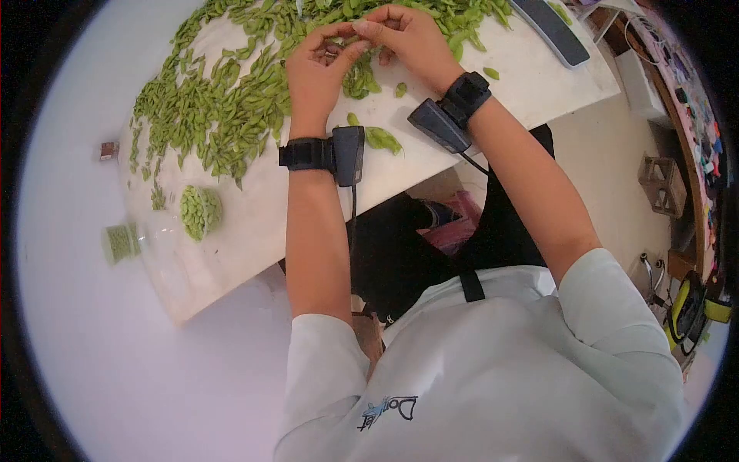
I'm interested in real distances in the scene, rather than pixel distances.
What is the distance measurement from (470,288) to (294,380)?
29.7cm

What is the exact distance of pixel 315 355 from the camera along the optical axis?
0.225 m

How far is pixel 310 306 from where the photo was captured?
0.915ft

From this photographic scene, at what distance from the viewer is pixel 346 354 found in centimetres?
23.8

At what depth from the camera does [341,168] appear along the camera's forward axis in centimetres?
25.7

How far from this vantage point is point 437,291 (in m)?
0.412

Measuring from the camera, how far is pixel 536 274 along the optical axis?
35.2cm

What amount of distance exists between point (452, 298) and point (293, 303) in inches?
9.82

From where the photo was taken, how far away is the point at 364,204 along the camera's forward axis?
0.301m

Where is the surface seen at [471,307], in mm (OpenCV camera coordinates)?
(139, 99, 328)

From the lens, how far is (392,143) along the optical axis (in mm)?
267

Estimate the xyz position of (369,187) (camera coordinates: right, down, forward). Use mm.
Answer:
(-13, -69, 291)

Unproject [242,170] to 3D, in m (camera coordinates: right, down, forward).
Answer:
(-0.213, -0.111, 0.311)

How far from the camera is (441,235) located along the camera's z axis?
1.972 feet

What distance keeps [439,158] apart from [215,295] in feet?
1.602
